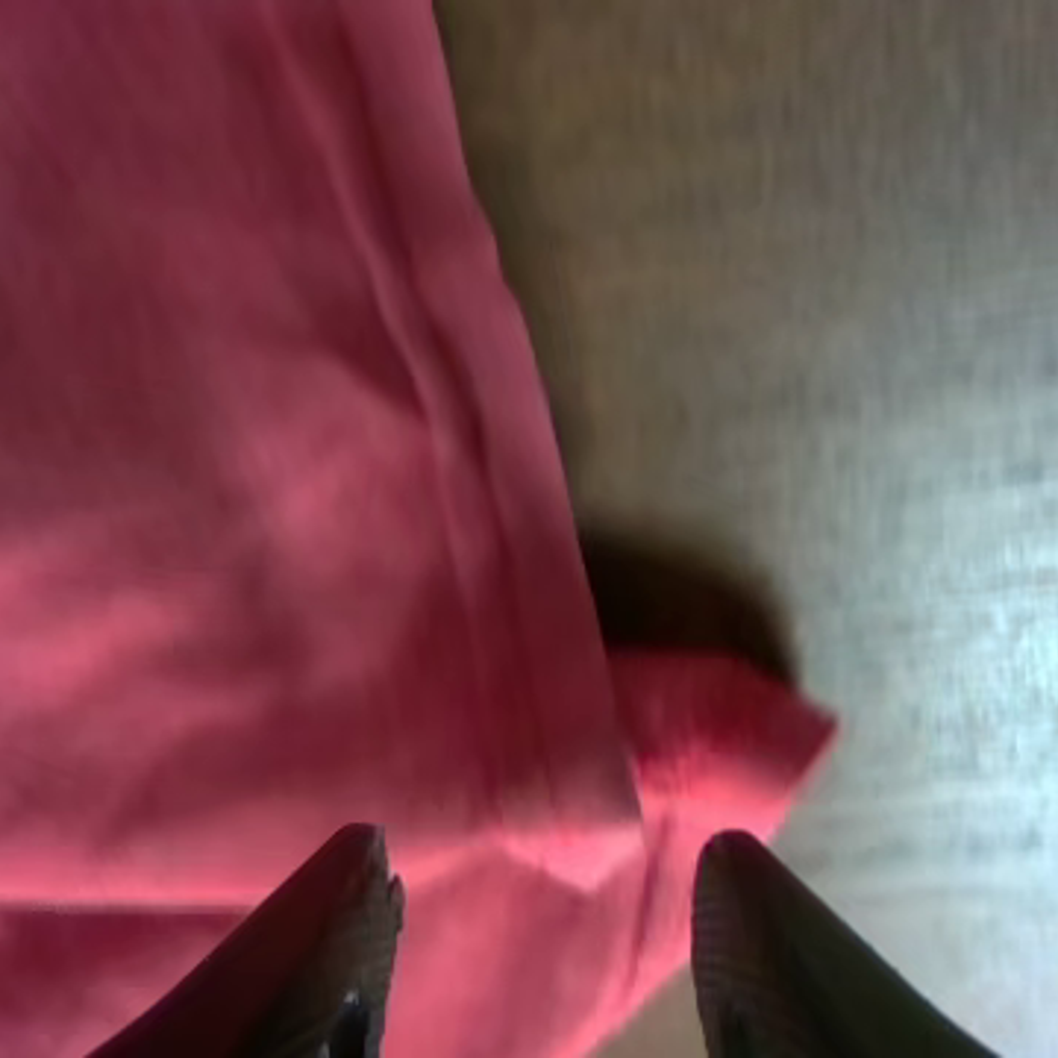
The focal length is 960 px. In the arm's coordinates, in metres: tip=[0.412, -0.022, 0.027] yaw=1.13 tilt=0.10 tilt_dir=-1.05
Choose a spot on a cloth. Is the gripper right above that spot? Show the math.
Cloth: at (101, 601)
Going straight down, the gripper lands at: (552, 720)
Offset right in the picture ≈ -0.054 m
Offset up in the picture ≈ 0.013 m
Picture right, in the arm's axes = (cos(yaw), sin(yaw)) = (cos(1.13), sin(1.13)) = (0.427, 0.904)
Picture up, in the arm's axes = (-sin(yaw), cos(yaw)) = (-0.904, 0.427)
Move = offset right × picture right + offset up × picture up = -0.054 × (0.427, 0.904) + 0.013 × (-0.904, 0.427) = (-0.035, -0.043) m
Target = tip + move = (0.412, -0.022) + (-0.035, -0.043) = (0.377, -0.065) m
Distance to move = √((-0.035)² + (-0.043)²) = 0.055 m
Lined up (within 0.02 m)? 0.055 ≥ 0.02, so no
